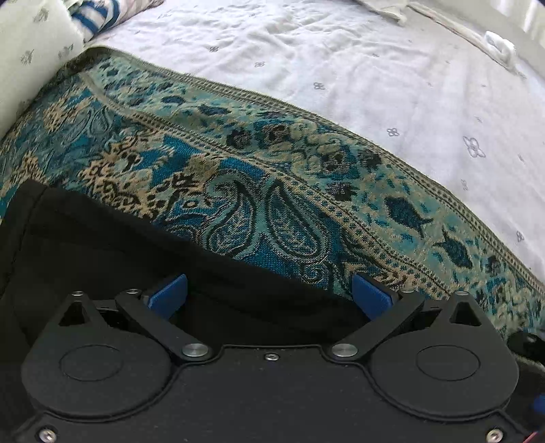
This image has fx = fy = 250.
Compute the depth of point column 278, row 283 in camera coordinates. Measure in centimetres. 13.4 cm.
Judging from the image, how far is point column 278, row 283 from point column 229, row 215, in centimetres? 5.3 cm.
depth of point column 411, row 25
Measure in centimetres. 37.9 cm.
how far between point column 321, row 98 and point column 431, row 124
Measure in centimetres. 12.0 cm.
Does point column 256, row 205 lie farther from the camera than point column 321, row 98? No.
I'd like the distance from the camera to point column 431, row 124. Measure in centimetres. 21.3 cm.
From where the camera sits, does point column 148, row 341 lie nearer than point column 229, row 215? Yes.
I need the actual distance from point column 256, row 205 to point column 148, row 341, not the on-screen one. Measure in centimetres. 11.1 cm.
